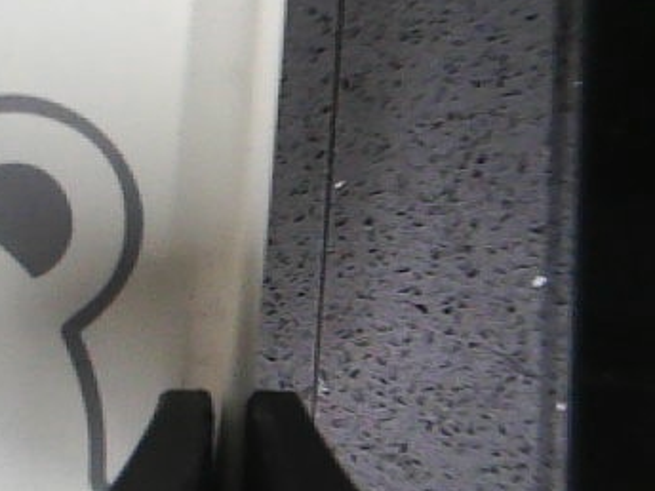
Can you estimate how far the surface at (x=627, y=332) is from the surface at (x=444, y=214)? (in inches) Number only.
2.0
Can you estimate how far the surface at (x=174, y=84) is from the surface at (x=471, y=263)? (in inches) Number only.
4.6
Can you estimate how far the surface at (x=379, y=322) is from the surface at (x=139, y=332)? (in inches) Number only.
4.1
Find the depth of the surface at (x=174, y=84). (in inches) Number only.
5.4
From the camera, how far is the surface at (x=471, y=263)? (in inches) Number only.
9.2
